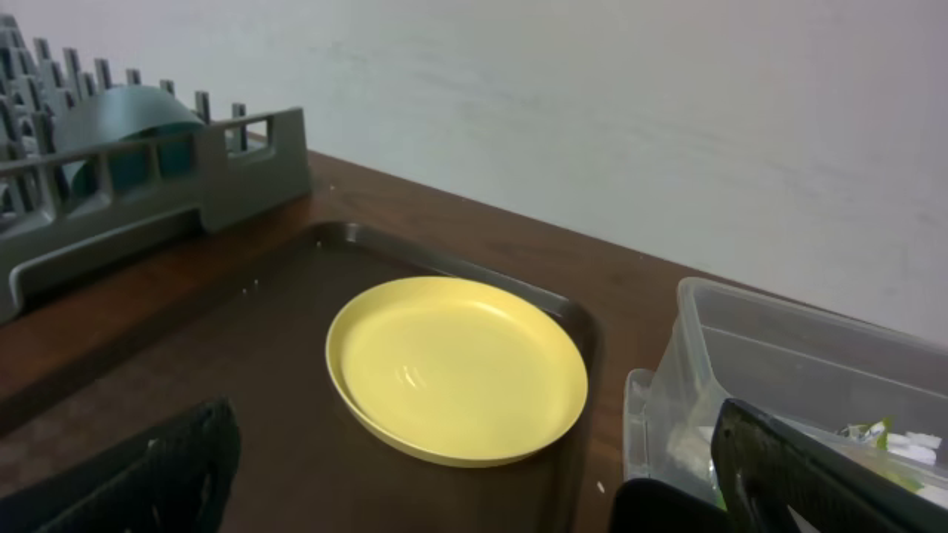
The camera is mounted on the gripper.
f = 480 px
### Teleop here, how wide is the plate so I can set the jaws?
181 millimetres

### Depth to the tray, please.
260 millimetres

